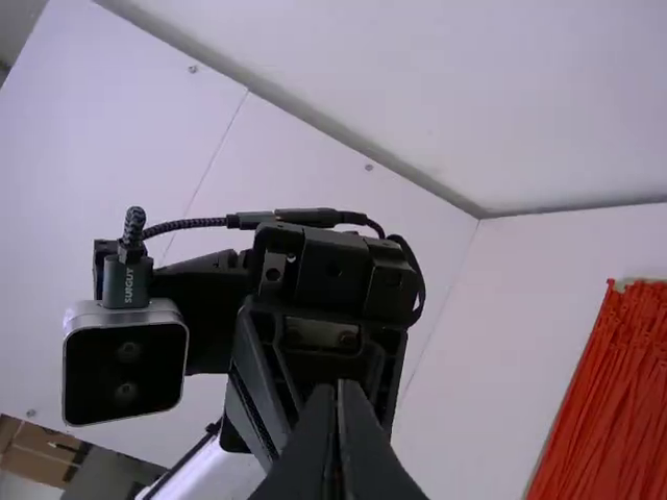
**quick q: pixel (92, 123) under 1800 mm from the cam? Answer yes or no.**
yes

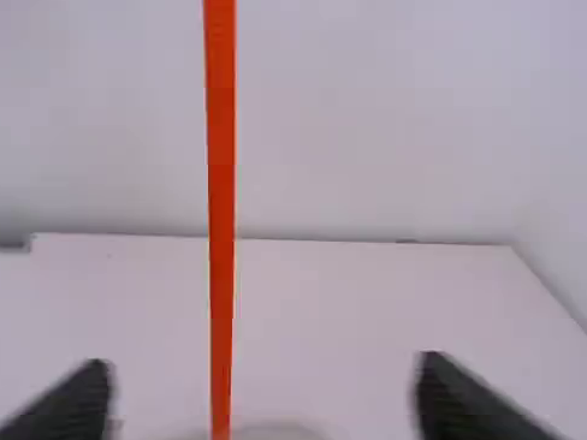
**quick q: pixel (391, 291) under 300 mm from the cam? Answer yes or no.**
no

